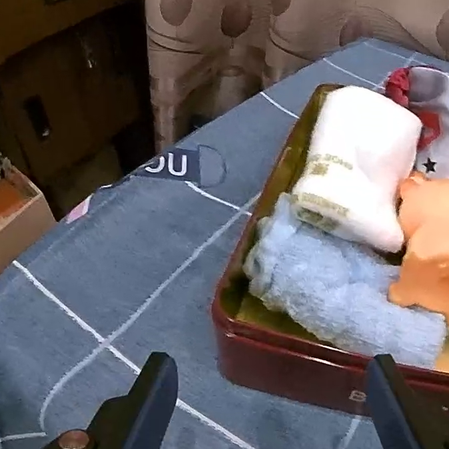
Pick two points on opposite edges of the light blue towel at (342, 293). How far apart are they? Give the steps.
Actual span ≈ 10.2 cm
Edge pixels: (257, 237), (437, 357)
Apparent span = sqrt((437 - 257)^2 + (357 - 237)^2) = 216 px
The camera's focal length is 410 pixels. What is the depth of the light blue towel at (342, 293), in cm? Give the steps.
Depth = focal length * actual span / apparent span = 410 * 10.2 / 216 = 19.4 cm
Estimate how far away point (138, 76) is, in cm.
77.8
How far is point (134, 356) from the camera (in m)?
0.191
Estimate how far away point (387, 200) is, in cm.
19.4
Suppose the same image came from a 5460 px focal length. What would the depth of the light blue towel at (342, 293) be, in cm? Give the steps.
Depth = focal length * actual span / apparent span = 5460 * 10.2 / 216 = 257.8 cm
